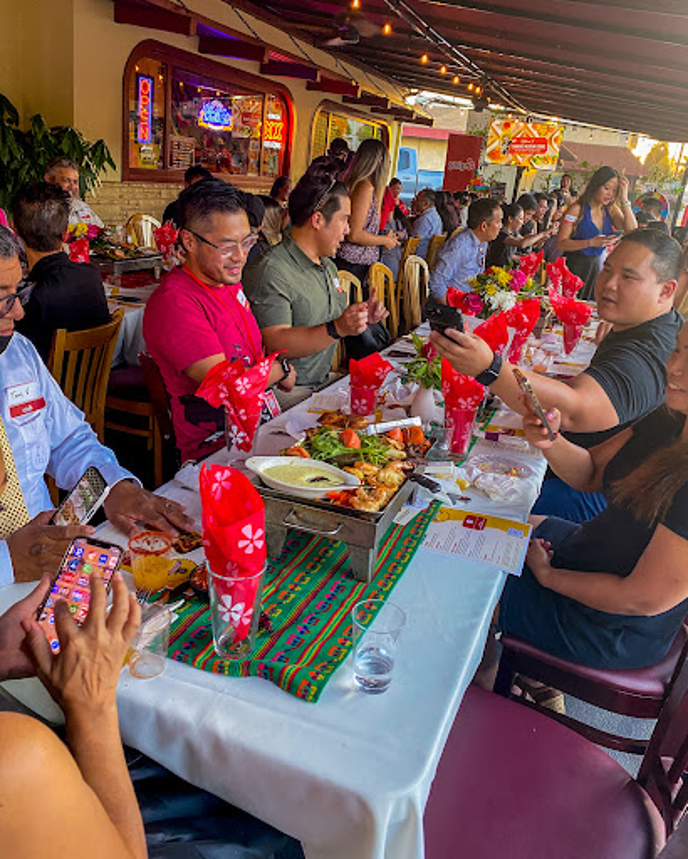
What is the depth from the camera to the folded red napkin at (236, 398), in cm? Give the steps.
Edges: (237, 360), (237, 450)
Physical span across the view ~ 24.6 cm
Apparent span = 450 - 360 = 90 px
Focal length ~ 650 px
Depth = focal length * physical span / apparent span = 650 * 24.6 / 90 = 177.7 cm
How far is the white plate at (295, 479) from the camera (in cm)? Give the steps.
Edges: (247, 468), (359, 479)
Physical span across the view ~ 27.4 cm
Apparent span = sqrt((359 - 247)**2 + (479 - 468)**2) = 113 px
Depth = focal length * physical span / apparent span = 650 * 27.4 / 113 = 157.6 cm
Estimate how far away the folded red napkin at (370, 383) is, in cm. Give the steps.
Edges: (371, 354), (371, 415)
Physical span across the view ~ 21.6 cm
Apparent span = 415 - 354 = 61 px
Depth = focal length * physical span / apparent span = 650 * 21.6 / 61 = 230.2 cm
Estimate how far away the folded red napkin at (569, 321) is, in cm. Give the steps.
Edges: (550, 290), (569, 354)
Physical span across the view ~ 38.5 cm
Apparent span = sqrt((569 - 550)**2 + (354 - 290)**2) = 67 px
Depth = focal length * physical span / apparent span = 650 * 38.5 / 67 = 373.5 cm
